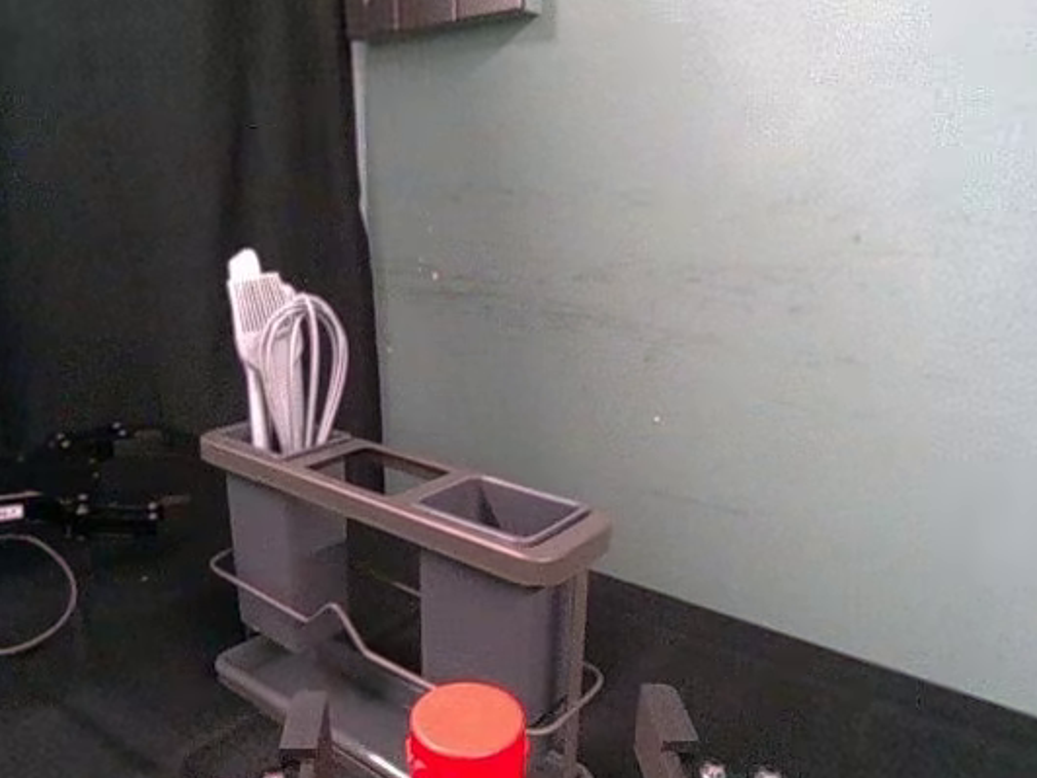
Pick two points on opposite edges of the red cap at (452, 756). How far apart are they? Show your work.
Actual size ~ 2.8 cm
Edge pixels: (408, 756), (525, 756)
Apparent size = 525 - 408 = 117 px
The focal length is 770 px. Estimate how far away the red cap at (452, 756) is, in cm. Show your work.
Depth = focal length * actual size / apparent size = 770 * 2.8 / 117 = 18.4 cm
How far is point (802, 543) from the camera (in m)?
0.802
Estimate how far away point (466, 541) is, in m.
0.312
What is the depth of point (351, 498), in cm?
35.5
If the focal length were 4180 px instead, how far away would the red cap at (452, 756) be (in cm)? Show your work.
Depth = focal length * actual size / apparent size = 4180 * 2.8 / 117 = 100.0 cm
